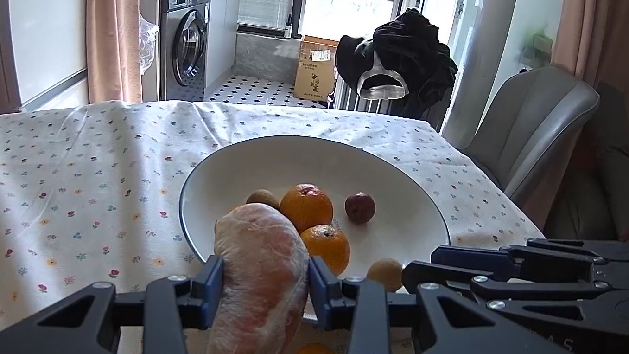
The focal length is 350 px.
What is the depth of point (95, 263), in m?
0.226
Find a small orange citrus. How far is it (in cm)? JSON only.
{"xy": [326, 241], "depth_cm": 22.3}
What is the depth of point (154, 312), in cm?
8.0
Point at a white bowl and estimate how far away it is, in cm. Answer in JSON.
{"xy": [406, 229], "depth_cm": 27.2}
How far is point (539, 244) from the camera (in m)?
0.160
